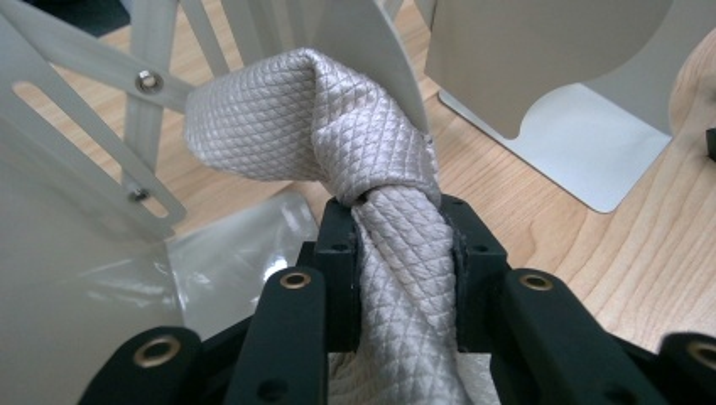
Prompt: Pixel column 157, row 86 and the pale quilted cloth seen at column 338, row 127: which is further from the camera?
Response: pixel column 157, row 86

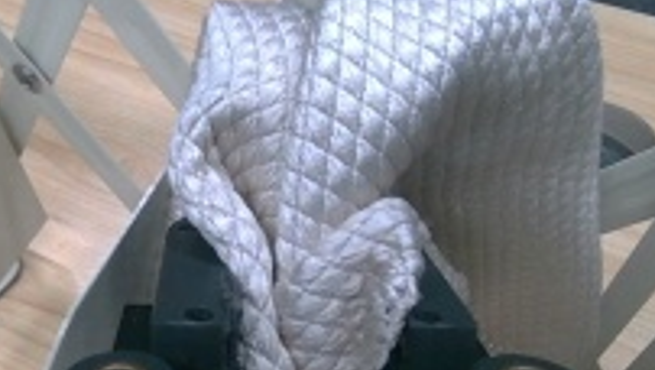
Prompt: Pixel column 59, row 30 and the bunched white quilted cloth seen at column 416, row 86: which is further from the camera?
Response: pixel column 59, row 30

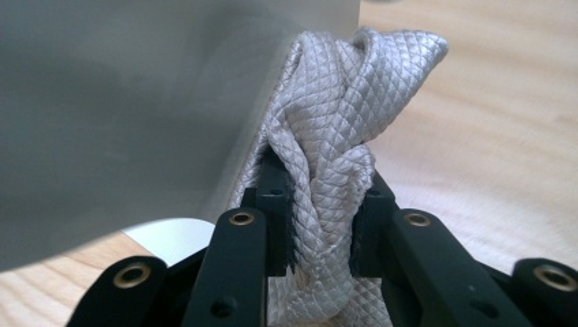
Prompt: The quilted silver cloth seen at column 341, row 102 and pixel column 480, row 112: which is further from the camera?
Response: pixel column 480, row 112

